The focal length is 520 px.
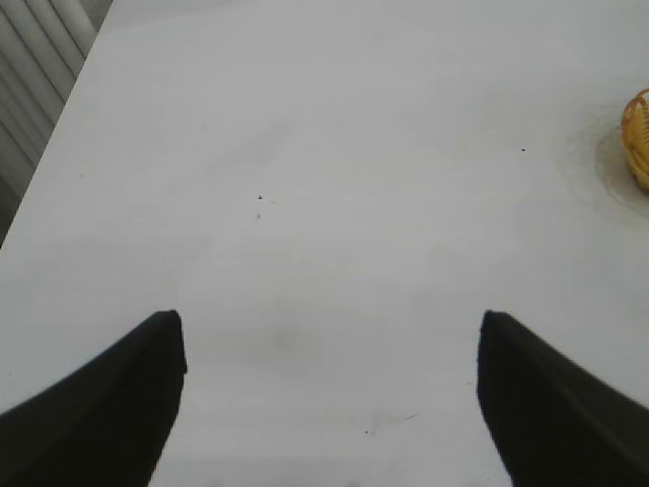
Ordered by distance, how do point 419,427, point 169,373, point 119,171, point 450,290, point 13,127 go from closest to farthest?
1. point 169,373
2. point 419,427
3. point 450,290
4. point 119,171
5. point 13,127

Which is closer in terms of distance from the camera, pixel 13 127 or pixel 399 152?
pixel 399 152

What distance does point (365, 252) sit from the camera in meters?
0.40

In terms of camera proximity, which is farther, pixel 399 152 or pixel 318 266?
pixel 399 152

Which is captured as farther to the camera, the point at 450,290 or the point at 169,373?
the point at 450,290

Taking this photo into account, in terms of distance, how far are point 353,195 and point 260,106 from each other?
14.2cm

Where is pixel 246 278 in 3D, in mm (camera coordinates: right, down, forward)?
(-63, 36, 392)

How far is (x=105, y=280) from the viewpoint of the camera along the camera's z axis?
1.303 feet

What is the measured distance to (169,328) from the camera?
0.11m

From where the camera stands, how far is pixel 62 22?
655mm

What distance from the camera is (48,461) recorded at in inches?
2.48

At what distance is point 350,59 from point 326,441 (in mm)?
375

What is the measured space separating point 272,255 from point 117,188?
0.15 meters

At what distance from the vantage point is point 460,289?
0.38 m

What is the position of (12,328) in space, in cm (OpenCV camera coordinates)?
(-22.7, 7.0, 37.7)

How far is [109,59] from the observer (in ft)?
1.83

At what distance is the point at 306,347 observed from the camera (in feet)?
1.18

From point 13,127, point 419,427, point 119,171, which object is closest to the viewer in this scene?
point 419,427

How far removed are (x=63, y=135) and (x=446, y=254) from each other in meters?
0.37

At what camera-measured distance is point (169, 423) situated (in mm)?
112

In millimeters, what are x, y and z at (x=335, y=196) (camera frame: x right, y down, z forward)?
(3, -28, 435)

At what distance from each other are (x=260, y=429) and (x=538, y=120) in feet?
1.17

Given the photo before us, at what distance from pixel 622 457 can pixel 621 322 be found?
0.33 metres
